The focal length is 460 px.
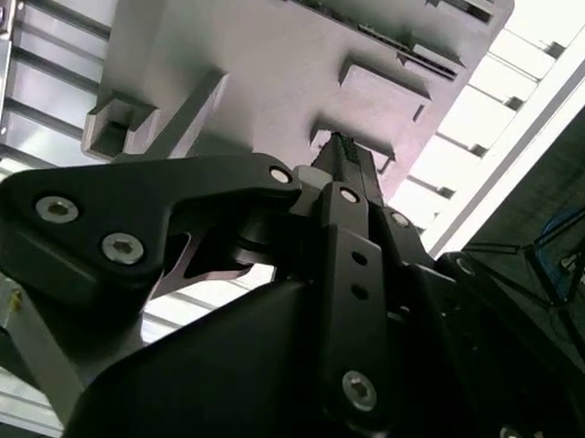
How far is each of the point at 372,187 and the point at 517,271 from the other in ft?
4.473

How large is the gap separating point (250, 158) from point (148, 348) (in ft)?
0.201

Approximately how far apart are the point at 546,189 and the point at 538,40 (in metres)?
1.143

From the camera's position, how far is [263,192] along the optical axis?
108 mm

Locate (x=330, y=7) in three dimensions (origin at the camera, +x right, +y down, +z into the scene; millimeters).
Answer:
(23, -126, 267)

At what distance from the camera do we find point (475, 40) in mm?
272

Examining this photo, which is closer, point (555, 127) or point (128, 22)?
point (128, 22)

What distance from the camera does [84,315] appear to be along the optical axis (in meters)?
0.073

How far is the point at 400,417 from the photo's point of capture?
67 mm

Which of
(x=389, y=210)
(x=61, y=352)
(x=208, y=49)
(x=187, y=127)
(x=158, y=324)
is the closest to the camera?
(x=61, y=352)

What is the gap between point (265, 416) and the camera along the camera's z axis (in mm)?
64

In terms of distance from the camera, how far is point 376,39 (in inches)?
10.60

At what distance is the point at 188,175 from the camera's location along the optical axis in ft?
0.327

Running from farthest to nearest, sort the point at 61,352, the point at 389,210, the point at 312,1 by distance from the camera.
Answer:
the point at 312,1 → the point at 389,210 → the point at 61,352

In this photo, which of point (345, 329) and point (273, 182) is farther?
point (273, 182)

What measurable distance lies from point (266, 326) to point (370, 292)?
2.1 centimetres

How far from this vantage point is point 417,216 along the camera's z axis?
14.03 inches

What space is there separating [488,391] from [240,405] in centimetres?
3.9

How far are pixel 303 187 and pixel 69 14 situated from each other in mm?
248

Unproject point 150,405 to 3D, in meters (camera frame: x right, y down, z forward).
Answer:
(-0.017, 0.023, 0.058)

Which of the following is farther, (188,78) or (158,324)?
(158,324)

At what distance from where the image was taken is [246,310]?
0.258ft

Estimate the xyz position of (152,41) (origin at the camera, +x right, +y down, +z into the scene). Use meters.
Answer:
(-0.088, -0.112, 0.287)
